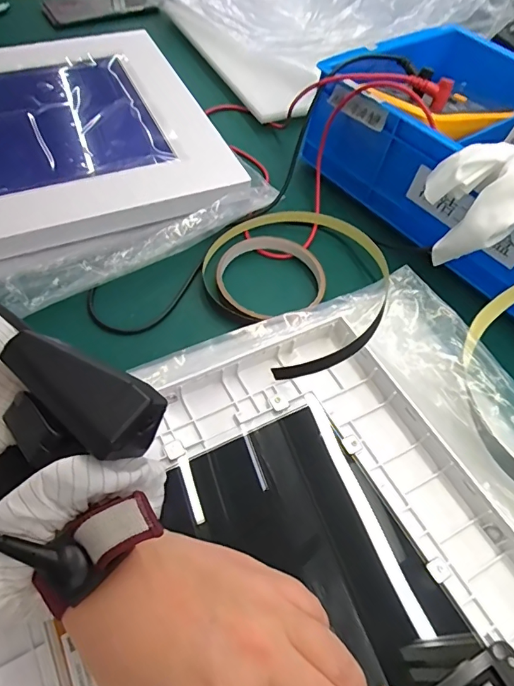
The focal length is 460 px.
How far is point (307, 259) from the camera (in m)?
0.33
